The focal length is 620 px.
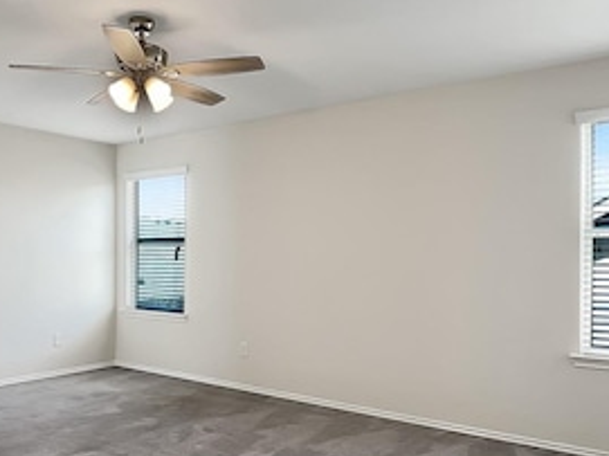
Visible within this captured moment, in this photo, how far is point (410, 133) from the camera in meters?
4.83

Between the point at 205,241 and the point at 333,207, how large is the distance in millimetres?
1464

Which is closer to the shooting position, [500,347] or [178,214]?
[500,347]

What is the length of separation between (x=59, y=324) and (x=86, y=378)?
65 centimetres

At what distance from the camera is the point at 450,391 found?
4571 millimetres

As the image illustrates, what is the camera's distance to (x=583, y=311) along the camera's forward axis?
13.8 ft

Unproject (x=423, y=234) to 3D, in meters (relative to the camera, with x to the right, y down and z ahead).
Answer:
(0.84, 0.06, 4.74)

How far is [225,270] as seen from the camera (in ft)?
19.0

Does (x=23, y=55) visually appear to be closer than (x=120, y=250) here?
Yes

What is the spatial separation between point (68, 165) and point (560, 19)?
15.2 feet

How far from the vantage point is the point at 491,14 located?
11.2ft

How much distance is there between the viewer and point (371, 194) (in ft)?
16.4

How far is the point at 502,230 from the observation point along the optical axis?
14.6 ft

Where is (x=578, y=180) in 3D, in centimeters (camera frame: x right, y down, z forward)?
(169, -29, 422)

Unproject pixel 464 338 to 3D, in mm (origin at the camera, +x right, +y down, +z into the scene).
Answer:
(1085, 792, 4548)

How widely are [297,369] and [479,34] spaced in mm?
3004

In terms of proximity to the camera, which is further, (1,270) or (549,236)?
(1,270)

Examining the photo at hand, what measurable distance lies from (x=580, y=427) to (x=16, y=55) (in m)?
4.24

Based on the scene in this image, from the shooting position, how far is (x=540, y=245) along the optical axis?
432 centimetres

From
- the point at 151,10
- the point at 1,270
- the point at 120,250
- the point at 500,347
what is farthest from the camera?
the point at 120,250

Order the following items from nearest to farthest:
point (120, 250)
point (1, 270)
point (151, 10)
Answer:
point (151, 10)
point (1, 270)
point (120, 250)

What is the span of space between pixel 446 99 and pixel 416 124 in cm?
27

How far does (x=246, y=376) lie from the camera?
221 inches
